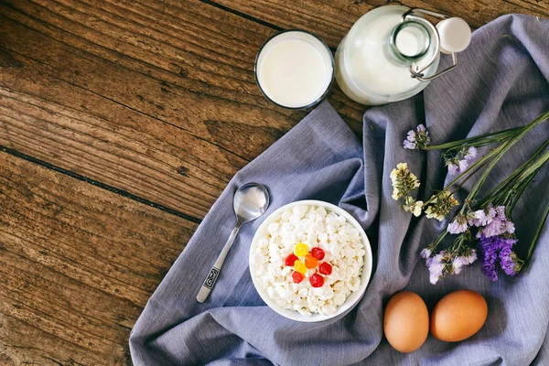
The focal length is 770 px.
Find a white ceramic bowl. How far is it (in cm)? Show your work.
Pixel: (352, 295)
Opposite edges: (266, 218), (354, 305)
Size in pixels = √((354 - 266)² + (305 - 218)²) = 124 px
Physical size ≈ 11.1 cm
Distance from the camera = focal length × physical size / size in pixels = 770 × 11.1 / 124 = 68.9 cm
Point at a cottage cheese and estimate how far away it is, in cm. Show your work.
Pixel: (313, 236)
Opposite edges: (251, 266), (365, 252)
Size in pixels = √((365 - 251)² + (266 - 252)²) = 115 px
Physical size ≈ 10.3 cm
Distance from the camera = focal length × physical size / size in pixels = 770 × 10.3 / 115 = 69.0 cm
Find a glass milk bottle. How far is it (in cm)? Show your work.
Pixel: (396, 53)
Opposite edges: (336, 78), (466, 24)
Size in pixels = √((466 - 336)² + (78 - 24)²) = 141 px
Physical size ≈ 12.2 cm
Distance from the camera = focal length × physical size / size in pixels = 770 × 12.2 / 141 = 66.6 cm
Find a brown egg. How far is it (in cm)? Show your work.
Pixel: (406, 321)
Opposite edges: (405, 291), (406, 352)
Size in pixels = √((406 - 405)² + (352 - 291)²) = 61 px
Physical size ≈ 5.6 cm
Distance from the camera = focal length × physical size / size in pixels = 770 × 5.6 / 61 = 70.7 cm
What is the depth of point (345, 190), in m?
0.76
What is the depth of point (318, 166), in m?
0.75
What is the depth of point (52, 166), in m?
0.76
